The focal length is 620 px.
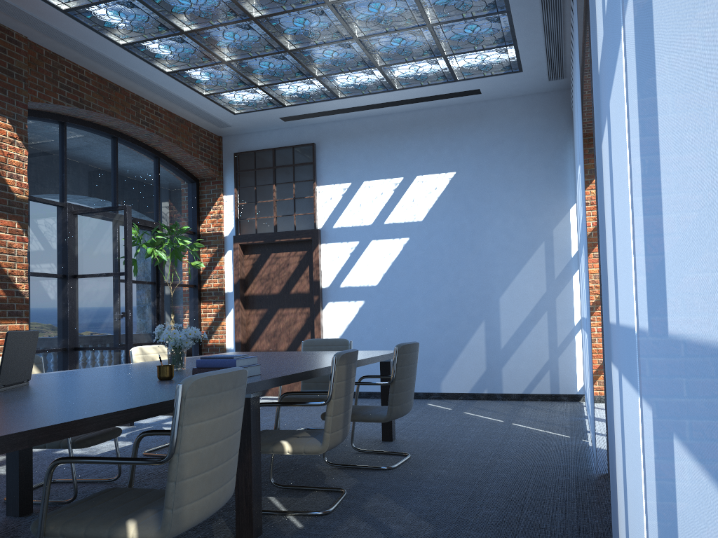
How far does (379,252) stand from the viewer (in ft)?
28.7

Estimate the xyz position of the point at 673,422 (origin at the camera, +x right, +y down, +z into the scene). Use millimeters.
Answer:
(409, 168, 808)

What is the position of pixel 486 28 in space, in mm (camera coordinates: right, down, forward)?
(1293, -2684, 6278)

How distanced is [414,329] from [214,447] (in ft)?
20.8

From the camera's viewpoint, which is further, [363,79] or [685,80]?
[363,79]

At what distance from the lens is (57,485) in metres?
4.34

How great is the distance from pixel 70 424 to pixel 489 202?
7063 millimetres

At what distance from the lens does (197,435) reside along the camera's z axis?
2.21m

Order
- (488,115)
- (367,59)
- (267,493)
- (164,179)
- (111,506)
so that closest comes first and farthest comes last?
(111,506) → (267,493) → (367,59) → (488,115) → (164,179)

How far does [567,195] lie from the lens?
7953 millimetres

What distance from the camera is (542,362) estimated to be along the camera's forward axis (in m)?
7.99

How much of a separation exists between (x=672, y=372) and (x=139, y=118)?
26.3 feet

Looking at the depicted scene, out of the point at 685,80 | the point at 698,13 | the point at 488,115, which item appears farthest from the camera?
the point at 488,115

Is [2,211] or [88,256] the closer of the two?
[2,211]

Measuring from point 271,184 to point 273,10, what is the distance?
365 cm

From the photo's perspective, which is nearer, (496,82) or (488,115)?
(496,82)

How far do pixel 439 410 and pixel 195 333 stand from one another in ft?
13.4

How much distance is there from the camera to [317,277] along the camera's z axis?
895 centimetres

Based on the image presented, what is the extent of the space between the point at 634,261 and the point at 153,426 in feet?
21.1

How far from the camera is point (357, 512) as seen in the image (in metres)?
3.56

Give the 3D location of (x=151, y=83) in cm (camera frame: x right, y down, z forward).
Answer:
(-247, -251, 739)

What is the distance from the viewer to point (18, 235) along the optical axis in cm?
598

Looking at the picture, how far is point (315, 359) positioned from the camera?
4.71 meters
